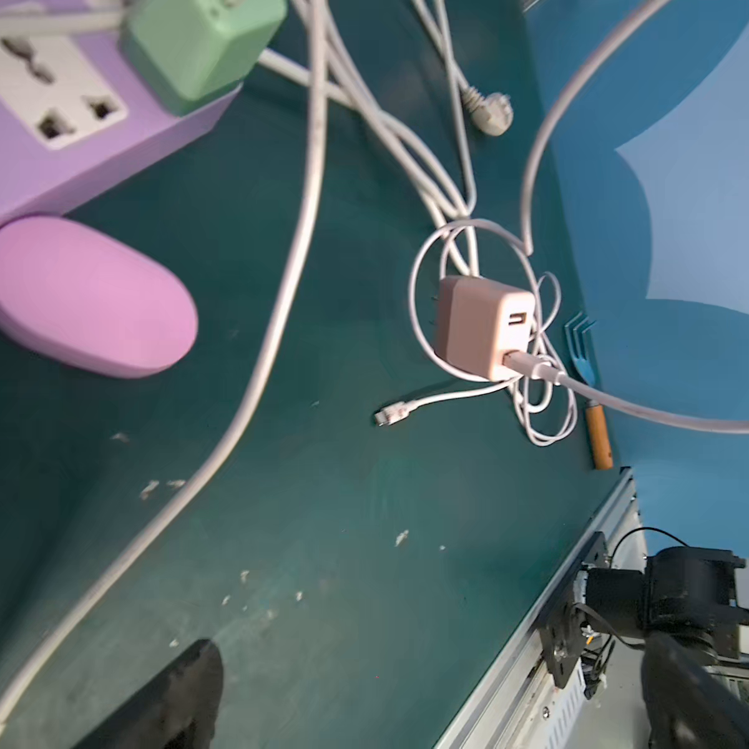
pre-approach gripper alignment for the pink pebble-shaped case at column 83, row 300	left 113 millimeters / up 56 millimeters
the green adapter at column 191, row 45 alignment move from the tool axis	left 77 millimeters / up 124 millimeters
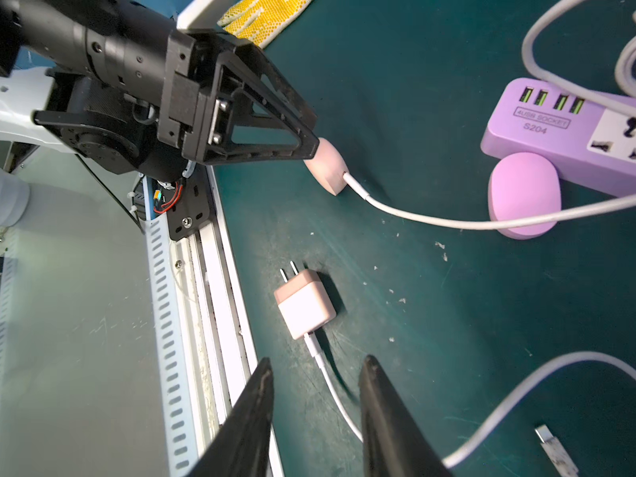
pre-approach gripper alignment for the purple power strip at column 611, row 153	right 198 millimeters / up 47 millimeters
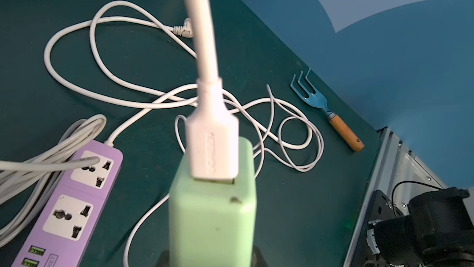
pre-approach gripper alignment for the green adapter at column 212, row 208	right 2 millimeters / up 36 millimeters
